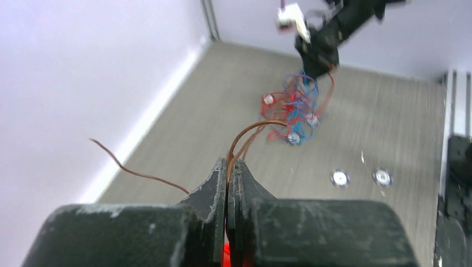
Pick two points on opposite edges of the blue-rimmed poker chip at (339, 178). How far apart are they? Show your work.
Physical span ≈ 4.1 cm
Endpoints: (331, 174), (348, 183)
Span in the image = √((348 − 331)² + (183 − 174)²) = 19 px
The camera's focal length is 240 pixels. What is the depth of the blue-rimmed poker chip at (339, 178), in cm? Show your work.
Depth = focal length × physical span ÷ span in the image = 240 × 4.1 ÷ 19 = 51.8 cm
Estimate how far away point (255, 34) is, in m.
0.82
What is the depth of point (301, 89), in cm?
68.4
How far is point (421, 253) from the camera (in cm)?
44.2
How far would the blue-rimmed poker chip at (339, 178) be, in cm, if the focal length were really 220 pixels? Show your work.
Depth = focal length × physical span ÷ span in the image = 220 × 4.1 ÷ 19 = 47.5 cm
